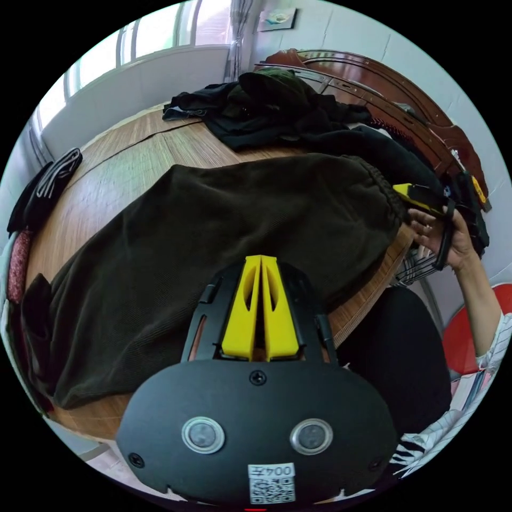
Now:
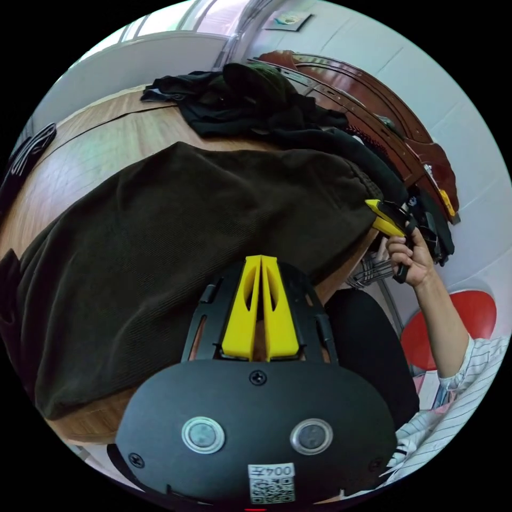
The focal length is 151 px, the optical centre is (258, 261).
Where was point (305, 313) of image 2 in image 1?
on the gripper
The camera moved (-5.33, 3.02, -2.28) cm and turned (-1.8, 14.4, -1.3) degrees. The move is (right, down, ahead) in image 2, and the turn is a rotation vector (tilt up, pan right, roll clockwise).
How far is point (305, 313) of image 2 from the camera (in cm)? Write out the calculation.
Same point in image 1: it moves with the camera, so can't triangulate
Depth ≈ 7.7 cm
